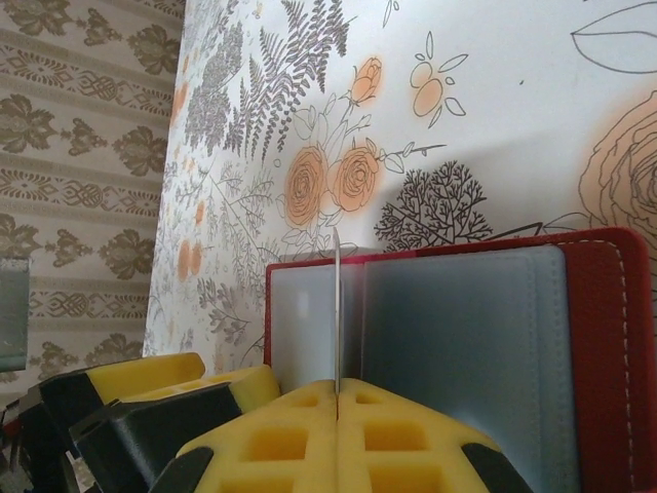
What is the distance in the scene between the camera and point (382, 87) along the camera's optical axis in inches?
6.01

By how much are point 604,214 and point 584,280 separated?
2.0 cm

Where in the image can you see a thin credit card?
(337, 308)

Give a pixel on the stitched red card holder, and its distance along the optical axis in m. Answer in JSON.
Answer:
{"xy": [606, 390], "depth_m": 0.071}

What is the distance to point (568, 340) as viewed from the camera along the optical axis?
7.4 cm

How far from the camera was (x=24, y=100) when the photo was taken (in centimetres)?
47.1

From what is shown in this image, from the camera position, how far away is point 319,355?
0.140 meters

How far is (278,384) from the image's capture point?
0.555ft

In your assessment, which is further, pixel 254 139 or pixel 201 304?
pixel 201 304

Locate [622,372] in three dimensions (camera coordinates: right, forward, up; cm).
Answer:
(5.1, 6.9, -2.2)

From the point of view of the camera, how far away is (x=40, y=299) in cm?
48.8

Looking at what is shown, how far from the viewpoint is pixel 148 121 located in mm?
546

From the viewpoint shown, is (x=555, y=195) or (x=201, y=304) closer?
(x=555, y=195)

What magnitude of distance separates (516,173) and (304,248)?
0.350 feet

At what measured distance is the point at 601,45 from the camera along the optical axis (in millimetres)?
89

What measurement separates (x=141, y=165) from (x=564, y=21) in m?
0.552

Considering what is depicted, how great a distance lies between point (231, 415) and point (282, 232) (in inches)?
3.77

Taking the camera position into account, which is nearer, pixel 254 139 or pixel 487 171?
pixel 487 171

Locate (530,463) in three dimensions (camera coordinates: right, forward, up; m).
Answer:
(0.039, 0.077, -0.042)
